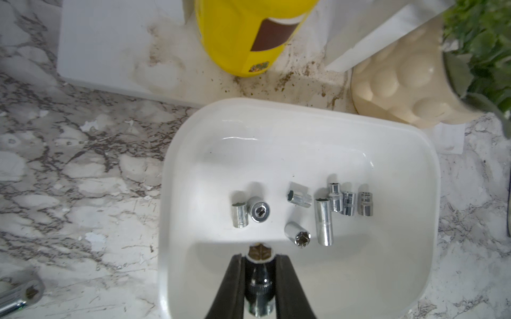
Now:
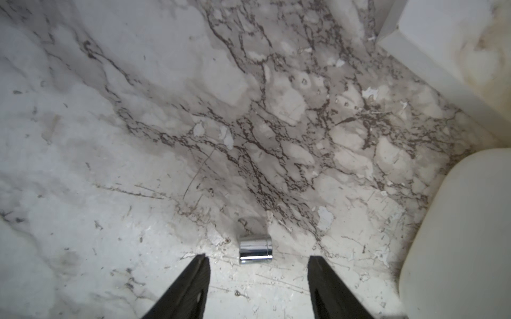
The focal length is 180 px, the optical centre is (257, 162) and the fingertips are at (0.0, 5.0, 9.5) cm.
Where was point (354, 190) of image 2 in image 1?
[115, 207]
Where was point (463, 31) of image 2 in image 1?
[130, 55]
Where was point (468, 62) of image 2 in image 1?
[148, 77]
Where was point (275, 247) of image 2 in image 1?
[55, 285]
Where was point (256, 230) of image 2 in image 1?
[24, 280]
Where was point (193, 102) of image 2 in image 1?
out of view
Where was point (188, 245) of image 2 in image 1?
out of view
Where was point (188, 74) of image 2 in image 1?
out of view
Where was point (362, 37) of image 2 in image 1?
[56, 84]
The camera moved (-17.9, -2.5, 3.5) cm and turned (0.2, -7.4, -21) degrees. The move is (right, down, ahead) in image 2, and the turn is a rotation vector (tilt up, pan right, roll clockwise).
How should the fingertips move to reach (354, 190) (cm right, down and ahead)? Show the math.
Match in image 1: (115, 207)
Lens distortion: small
With the camera's turn undone = (115, 207) rotated by (-0.2, 7.4, 21) degrees = (143, 158)
Disparity in x = 143 - 354 = -211 px
Pixels from centre = 143 - 257 = -114 px
Depth = (focal length × move right - pixels from centre × move ahead) / disparity = (180 × (-17.9) - (-114) × 3.5) / (-211) = (-3222 - (-399)) / (-211) = -2823 / (-211) = 13.4 cm
Right of the camera = (x - centre x) × depth / focal length = (354 - 257) × 13.4 / 180 = 7.2 cm
Down from the camera = (y - centre y) × depth / focal length = (190 - 162) × 13.4 / 180 = 2.1 cm
Offset = (right, down, depth) - fingertips = (7.2, 2.1, 13.4) - (0.0, 5.0, 9.5) = (7.2, -2.9, 3.9) cm
Would the fingertips close on that exact spot? no
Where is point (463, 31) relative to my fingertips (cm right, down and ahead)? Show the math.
Match in image 1: (130, 55)
Lens distortion: small
With the camera's turn undone = (130, 55) rotated by (-0.2, 7.4, 21) degrees = (204, 31)
Disparity in x = 204 - 463 = -259 px
Pixels from centre = 204 - 257 = -53 px
Depth = (focal length × move right - pixels from centre × move ahead) / disparity = (180 × (-17.9) - (-53) × 3.5) / (-259) = (-3222 - (-185.5)) / (-259) = -3036.5 / (-259) = 11.7 cm
Right of the camera ≈ 13.4 cm
Down from the camera ≈ -8.1 cm
Offset = (right, down, depth) - fingertips = (13.4, -8.1, 11.7) - (0.0, 5.0, 9.5) = (13.4, -13.1, 2.2) cm
Would the fingertips close on that exact spot? no
